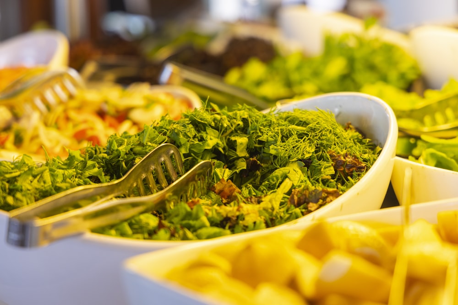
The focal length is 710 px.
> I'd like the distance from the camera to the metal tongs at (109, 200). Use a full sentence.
The metal tongs at (109, 200) lies at roughly 26.2 inches from the camera.
